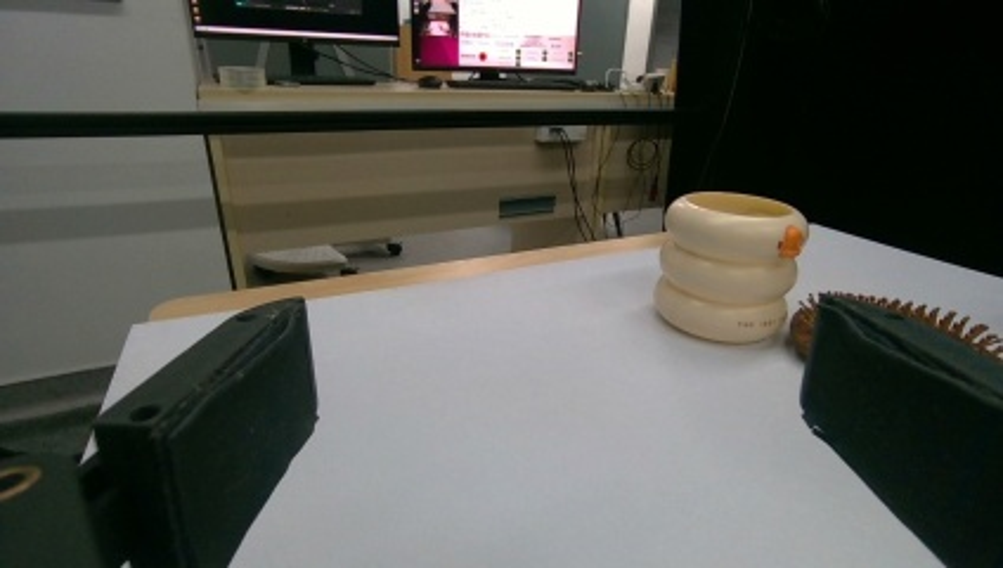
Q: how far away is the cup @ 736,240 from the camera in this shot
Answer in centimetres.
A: 35.6 centimetres
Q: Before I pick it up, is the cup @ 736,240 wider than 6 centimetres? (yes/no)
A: Yes
